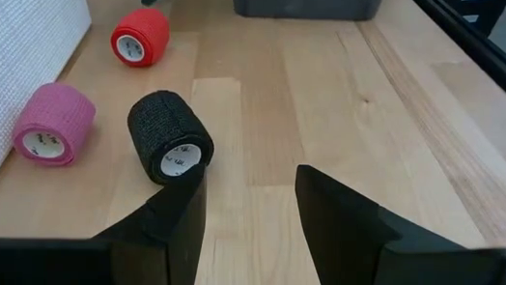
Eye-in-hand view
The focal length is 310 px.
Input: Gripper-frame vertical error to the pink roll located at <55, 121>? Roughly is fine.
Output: 24 millimetres down
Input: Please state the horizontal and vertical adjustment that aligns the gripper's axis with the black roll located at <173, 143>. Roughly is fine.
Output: 42 millimetres to the left; 29 millimetres down
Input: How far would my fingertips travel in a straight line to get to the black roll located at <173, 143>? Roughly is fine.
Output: 111 millimetres
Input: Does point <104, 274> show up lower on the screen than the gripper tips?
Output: yes
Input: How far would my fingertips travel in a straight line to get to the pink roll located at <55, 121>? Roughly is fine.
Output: 190 millimetres
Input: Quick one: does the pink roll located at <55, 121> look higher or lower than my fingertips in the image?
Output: higher
